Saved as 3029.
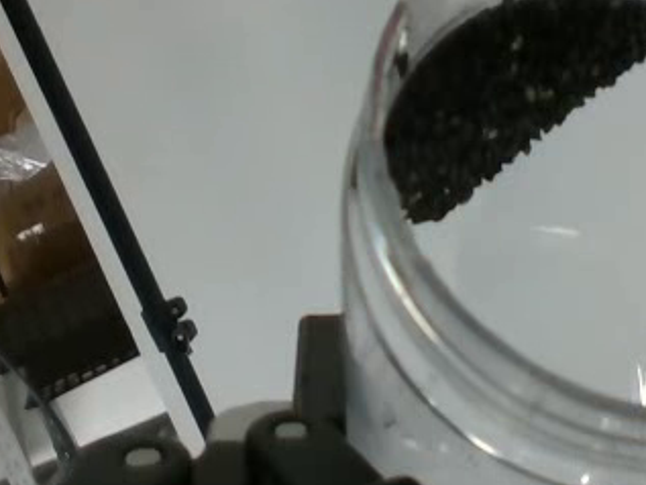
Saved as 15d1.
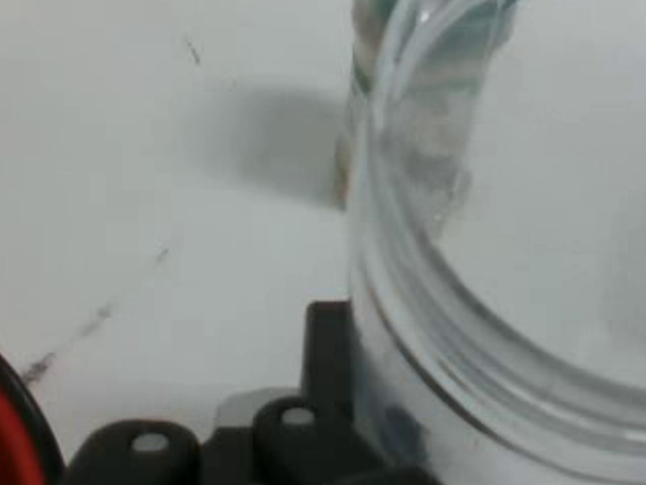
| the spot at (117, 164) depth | 0.36m |
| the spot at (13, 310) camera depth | 0.33m |
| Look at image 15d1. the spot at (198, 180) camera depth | 0.36m |
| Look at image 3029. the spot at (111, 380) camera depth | 1.96m |
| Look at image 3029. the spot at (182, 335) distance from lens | 0.91m |
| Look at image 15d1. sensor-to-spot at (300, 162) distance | 0.36m |
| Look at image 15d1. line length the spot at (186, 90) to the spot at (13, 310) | 0.09m |
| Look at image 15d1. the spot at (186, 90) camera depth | 0.37m |
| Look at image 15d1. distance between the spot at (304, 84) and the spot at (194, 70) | 0.03m |
